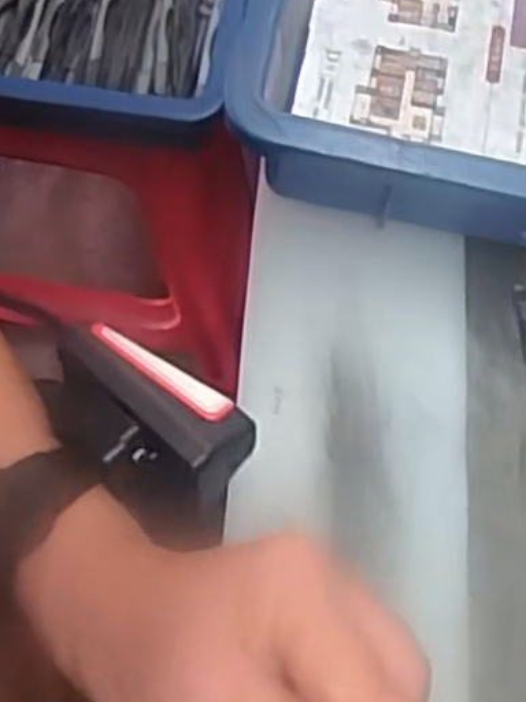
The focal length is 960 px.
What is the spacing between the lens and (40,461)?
0.318 meters

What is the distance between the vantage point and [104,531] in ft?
0.997

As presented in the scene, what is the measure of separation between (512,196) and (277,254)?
111 millimetres

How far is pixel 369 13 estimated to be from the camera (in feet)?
1.468

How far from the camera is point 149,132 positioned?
568mm

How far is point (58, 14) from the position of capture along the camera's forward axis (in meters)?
0.584

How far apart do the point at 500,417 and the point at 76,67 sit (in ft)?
1.132

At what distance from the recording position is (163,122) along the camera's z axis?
21.84 inches

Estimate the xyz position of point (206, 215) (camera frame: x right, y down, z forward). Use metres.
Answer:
(-0.041, -0.100, 0.700)

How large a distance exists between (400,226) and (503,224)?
0.052 m

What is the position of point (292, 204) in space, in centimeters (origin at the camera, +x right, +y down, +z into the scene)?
(1.3, -6.5, 42.0)

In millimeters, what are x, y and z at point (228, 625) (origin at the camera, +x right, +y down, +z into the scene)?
(-9, 71, 271)

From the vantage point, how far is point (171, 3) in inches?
23.15

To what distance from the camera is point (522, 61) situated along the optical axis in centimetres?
43.9

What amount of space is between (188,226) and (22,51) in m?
0.179

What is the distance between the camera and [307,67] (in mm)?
435

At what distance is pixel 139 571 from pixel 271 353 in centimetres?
13.5
